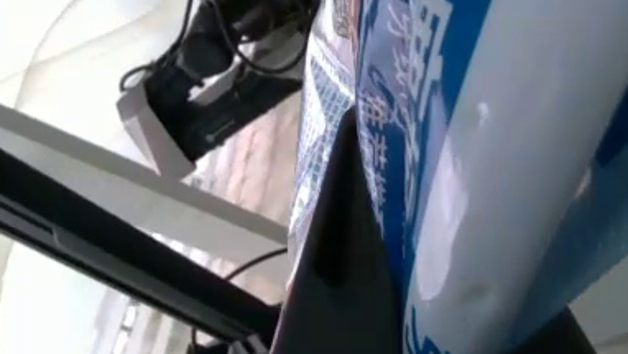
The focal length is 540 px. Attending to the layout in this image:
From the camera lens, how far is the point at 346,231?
82 millimetres

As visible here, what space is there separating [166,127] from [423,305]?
0.702 m

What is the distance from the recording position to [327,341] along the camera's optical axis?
0.234 ft

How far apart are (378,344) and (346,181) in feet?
0.090

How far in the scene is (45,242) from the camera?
0.355 m

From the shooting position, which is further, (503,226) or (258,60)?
(258,60)

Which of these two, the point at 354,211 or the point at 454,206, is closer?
the point at 454,206

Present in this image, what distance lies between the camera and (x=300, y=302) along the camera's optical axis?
76 millimetres

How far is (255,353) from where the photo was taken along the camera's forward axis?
0.435 meters

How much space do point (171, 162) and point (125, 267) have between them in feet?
1.298

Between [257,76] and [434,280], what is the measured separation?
24.92 inches

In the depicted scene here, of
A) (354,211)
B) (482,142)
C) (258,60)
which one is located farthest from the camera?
(258,60)

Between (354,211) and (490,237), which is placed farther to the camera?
(354,211)

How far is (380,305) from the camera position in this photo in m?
0.074

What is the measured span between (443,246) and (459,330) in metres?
0.011

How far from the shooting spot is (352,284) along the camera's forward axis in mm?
76

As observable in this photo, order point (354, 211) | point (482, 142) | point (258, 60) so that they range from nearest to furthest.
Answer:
point (482, 142), point (354, 211), point (258, 60)

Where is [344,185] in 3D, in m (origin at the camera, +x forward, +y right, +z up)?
(0.087, 0.005, -0.001)

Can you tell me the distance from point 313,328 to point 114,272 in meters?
0.330

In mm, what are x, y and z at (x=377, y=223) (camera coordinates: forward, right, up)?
(81, 10, -7)

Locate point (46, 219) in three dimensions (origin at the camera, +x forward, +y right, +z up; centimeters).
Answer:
(34.1, -16.3, -2.6)

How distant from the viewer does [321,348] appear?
7.1 cm

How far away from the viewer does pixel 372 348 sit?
0.070 m
